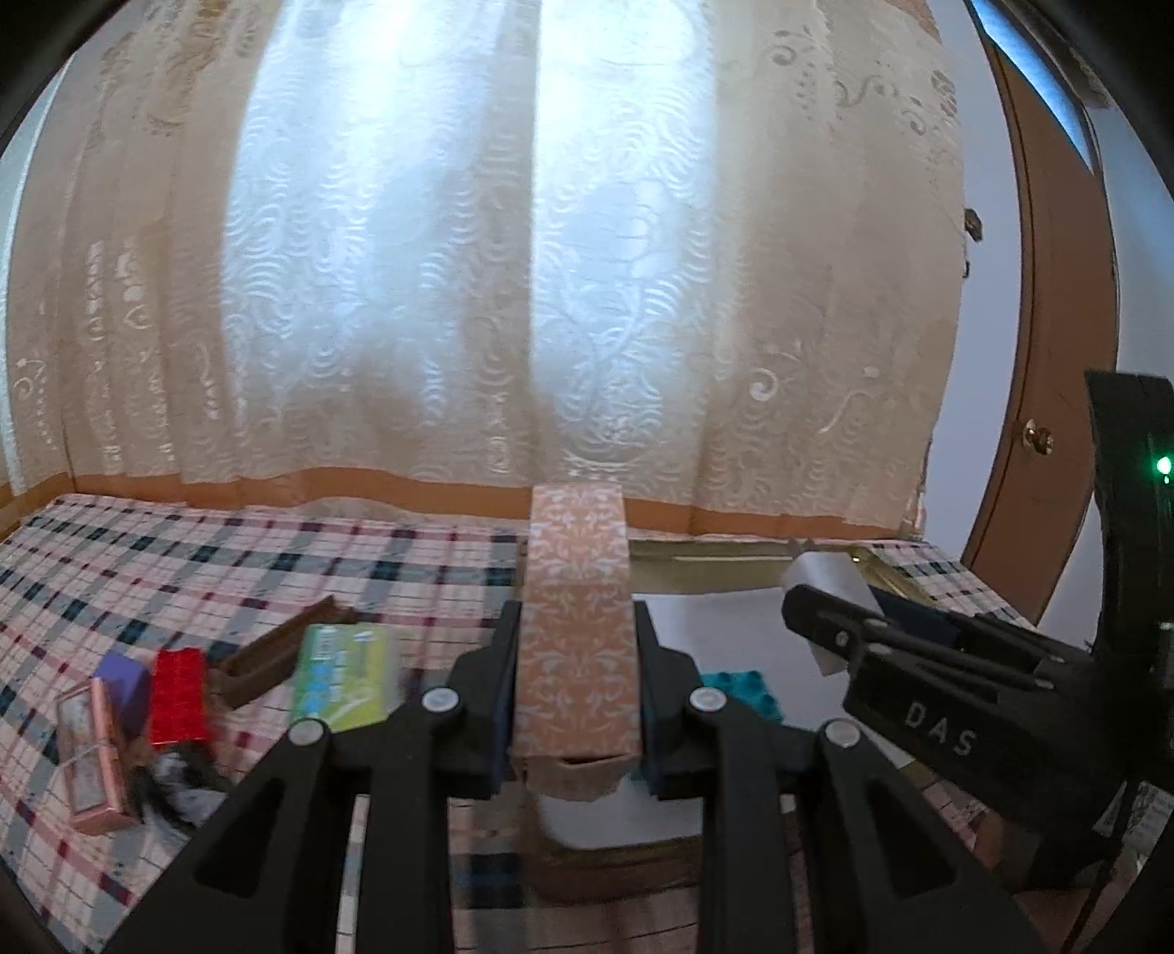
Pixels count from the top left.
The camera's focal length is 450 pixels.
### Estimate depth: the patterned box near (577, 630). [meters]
0.09 m

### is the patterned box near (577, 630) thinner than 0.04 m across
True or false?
true

